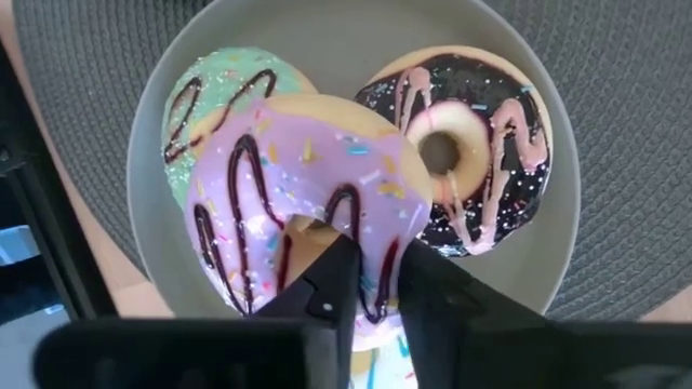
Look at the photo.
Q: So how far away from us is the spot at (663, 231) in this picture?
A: about 0.152 m
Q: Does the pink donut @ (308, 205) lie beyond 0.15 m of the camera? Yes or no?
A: no
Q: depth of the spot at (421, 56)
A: about 0.128 m
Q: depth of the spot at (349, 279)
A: about 0.074 m
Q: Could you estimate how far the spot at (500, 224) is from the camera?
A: about 0.130 m
